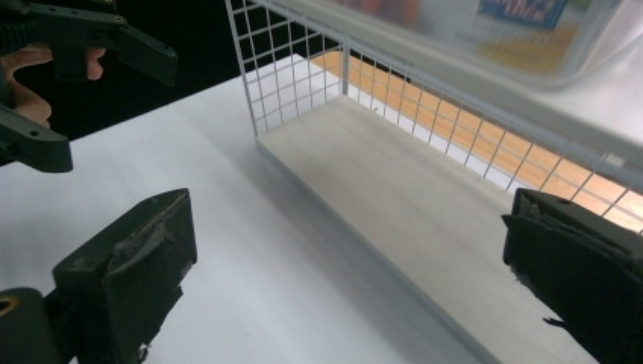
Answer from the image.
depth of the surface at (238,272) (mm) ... 308
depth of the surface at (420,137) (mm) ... 427
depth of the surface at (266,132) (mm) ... 430
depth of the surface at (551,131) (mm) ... 134
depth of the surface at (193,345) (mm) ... 265
